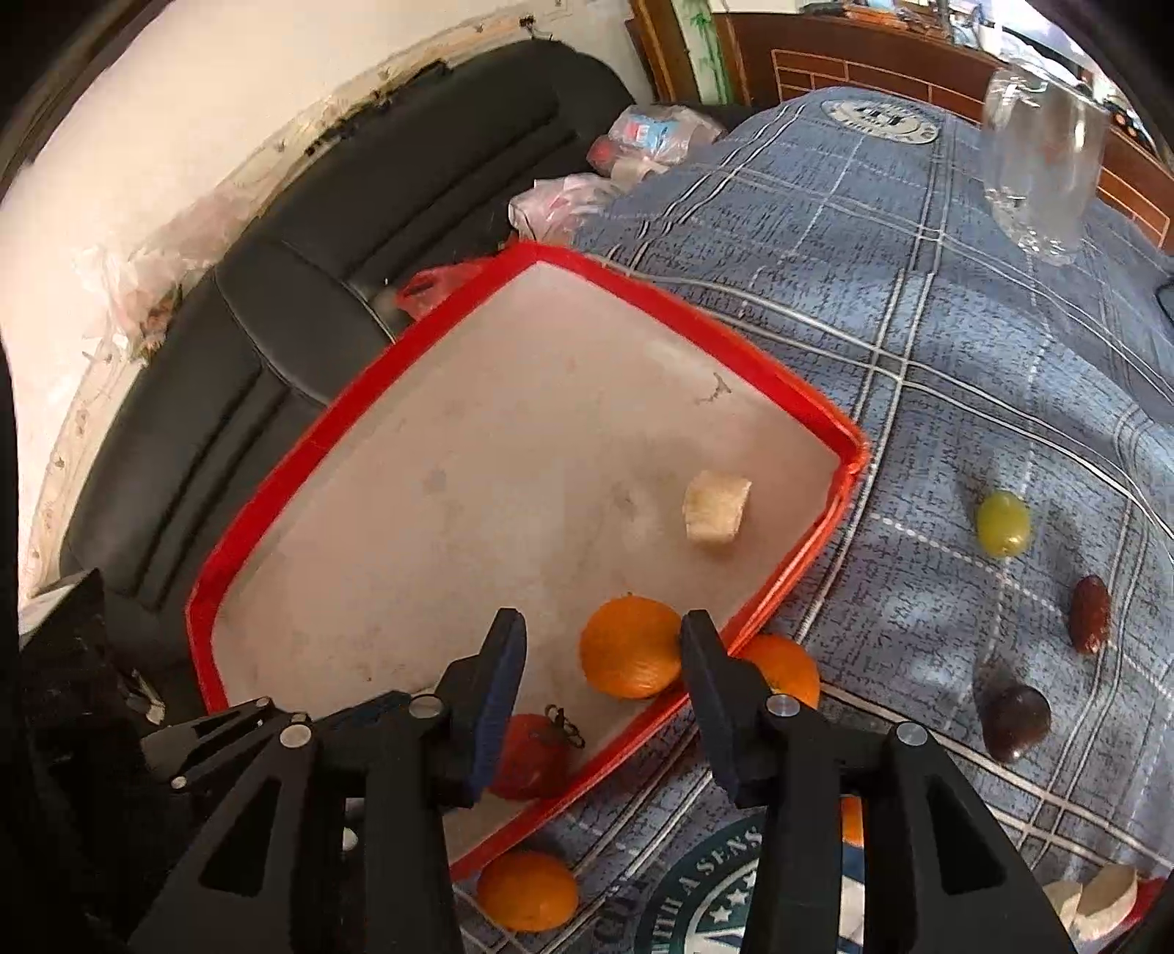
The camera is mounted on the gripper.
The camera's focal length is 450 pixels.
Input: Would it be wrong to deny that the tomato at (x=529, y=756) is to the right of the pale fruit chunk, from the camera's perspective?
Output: no
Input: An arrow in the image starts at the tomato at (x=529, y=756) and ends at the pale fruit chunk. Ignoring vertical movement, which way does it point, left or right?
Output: right
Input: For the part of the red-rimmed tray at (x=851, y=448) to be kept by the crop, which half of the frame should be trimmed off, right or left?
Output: left
